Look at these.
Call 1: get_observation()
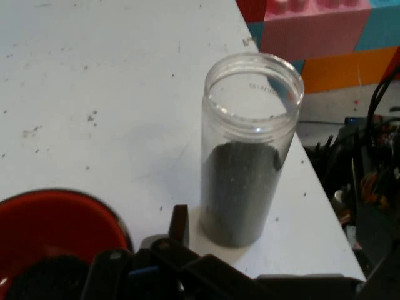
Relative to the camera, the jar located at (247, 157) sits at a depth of 9.4 inches.
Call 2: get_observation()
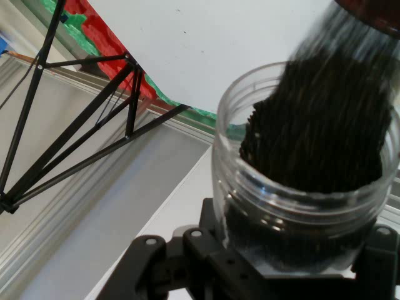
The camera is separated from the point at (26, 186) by 30.4 inches.
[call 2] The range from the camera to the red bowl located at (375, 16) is 8.6 inches.
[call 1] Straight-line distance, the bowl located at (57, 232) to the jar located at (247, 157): 8.0 inches.
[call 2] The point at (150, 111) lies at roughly 43.8 inches from the camera.
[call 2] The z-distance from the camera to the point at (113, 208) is 39.6 inches.
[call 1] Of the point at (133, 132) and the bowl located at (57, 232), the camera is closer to the bowl located at (57, 232).
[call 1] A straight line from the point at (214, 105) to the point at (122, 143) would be 9.2 inches long.
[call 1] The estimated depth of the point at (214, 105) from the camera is 8.7 inches.
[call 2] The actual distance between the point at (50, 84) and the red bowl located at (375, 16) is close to 68.8 inches.
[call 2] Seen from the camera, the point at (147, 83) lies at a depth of 41.0 inches.
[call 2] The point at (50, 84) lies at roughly 69.3 inches from the camera.
